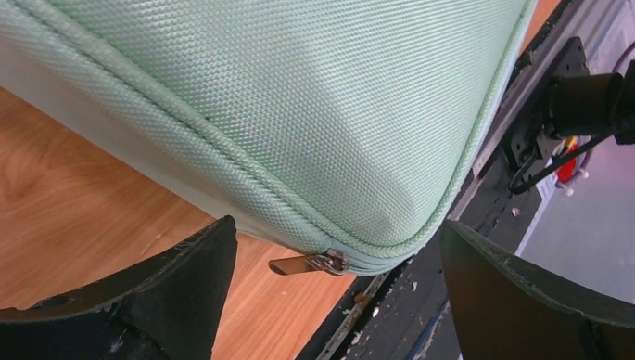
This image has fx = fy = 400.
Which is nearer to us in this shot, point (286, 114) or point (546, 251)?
Point (286, 114)

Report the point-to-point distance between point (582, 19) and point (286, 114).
518 millimetres

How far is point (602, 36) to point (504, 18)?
443 millimetres

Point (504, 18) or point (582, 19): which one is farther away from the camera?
Point (582, 19)

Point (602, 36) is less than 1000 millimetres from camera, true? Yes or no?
Yes

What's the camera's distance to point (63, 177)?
177 millimetres

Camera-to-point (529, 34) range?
397 millimetres

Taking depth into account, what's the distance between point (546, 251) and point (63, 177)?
466 millimetres

